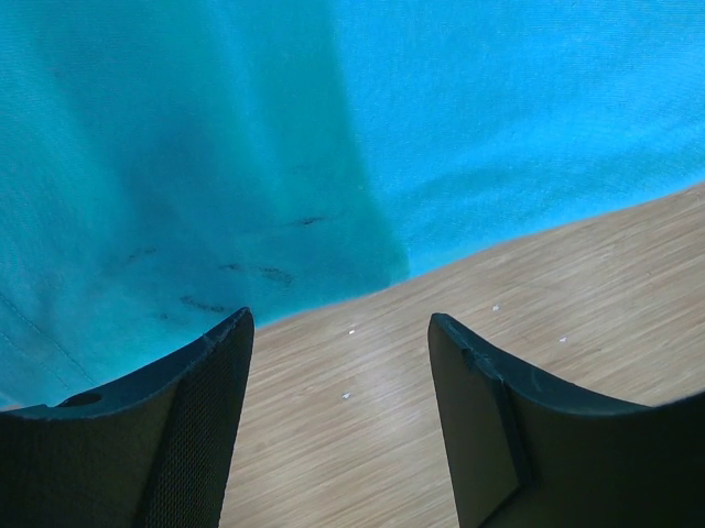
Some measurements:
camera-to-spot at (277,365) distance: 17.9 centimetres
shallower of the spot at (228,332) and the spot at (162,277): The spot at (228,332)
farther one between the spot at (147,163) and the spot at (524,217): The spot at (524,217)
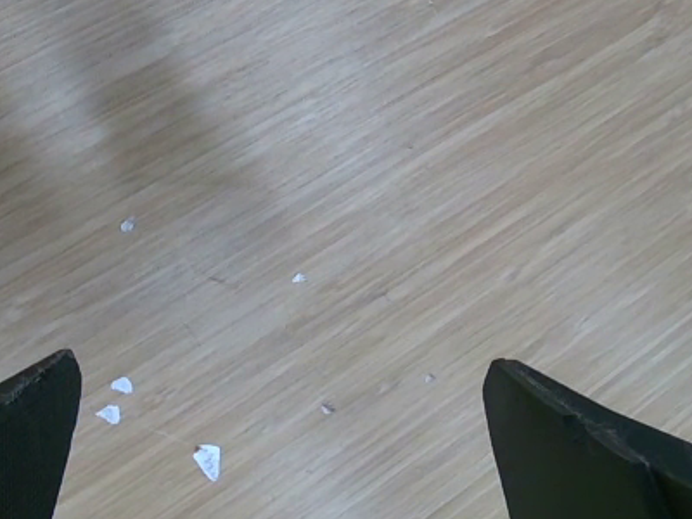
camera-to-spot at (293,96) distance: 20.6 centimetres
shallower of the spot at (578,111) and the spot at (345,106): The spot at (345,106)
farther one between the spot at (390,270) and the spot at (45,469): The spot at (390,270)
